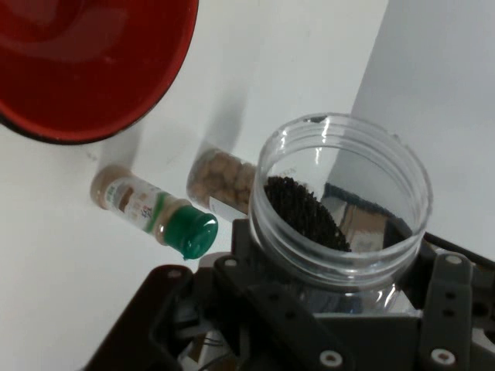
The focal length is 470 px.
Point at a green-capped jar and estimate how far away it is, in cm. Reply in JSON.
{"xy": [159, 216], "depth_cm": 33.9}
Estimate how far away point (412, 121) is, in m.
1.114
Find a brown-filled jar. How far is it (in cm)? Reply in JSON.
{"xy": [224, 181], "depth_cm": 46.1}
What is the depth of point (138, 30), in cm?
30.5
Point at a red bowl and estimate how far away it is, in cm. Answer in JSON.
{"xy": [85, 70], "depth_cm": 29.4}
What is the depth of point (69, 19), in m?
0.291
